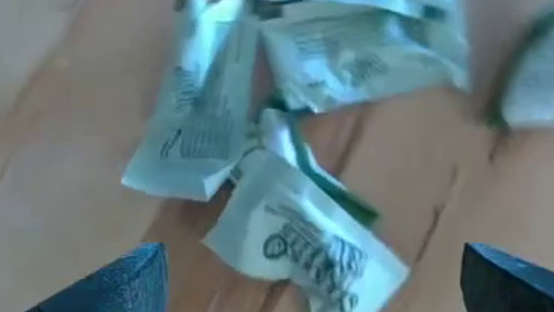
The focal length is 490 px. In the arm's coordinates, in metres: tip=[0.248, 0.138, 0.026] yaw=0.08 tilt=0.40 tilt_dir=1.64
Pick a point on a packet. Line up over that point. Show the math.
Packet: at (191, 150)
Going straight down, the gripper lands at: (308, 248)
Error right in the image: about -0.033 m
Error up in the image: about 0.027 m
Image right, in the arm's axes = (cos(yaw), sin(yaw)) = (cos(0.08), sin(0.08)) = (0.997, 0.080)
Image up, in the arm's axes = (-sin(yaw), cos(yaw)) = (-0.080, 0.997)
Move = error right * image right + error up * image up = -0.033 * (0.997, 0.080) + 0.027 * (-0.080, 0.997) = (-0.035, 0.024) m
Goal = tip + move = (0.248, 0.138) + (-0.035, 0.024) = (0.213, 0.162) m
Length of the move = sqrt((-0.035)^2 + 0.024^2) = 0.042 m
Already lined up (within 0.02 m)? 0.042 >= 0.02, so no
